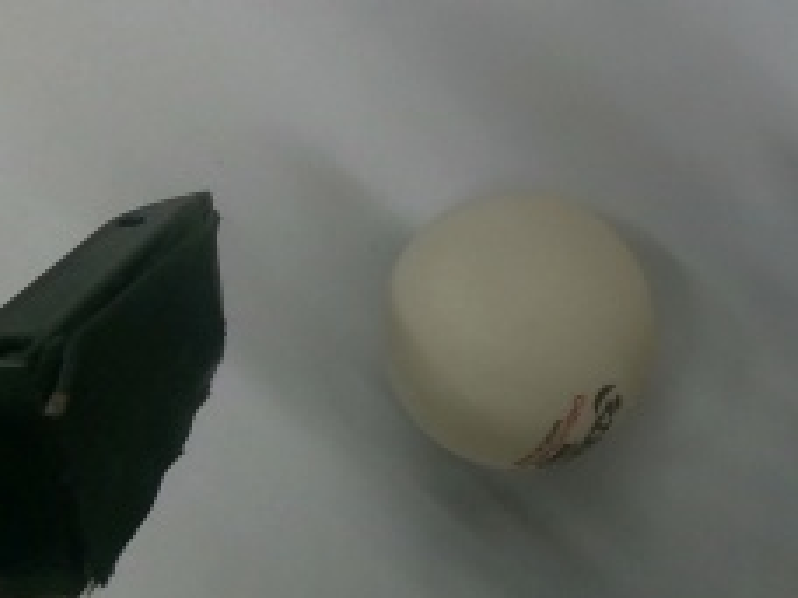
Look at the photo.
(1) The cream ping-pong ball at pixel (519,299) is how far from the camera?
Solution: 3.8 inches
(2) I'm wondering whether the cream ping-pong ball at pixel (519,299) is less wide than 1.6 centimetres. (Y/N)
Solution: N
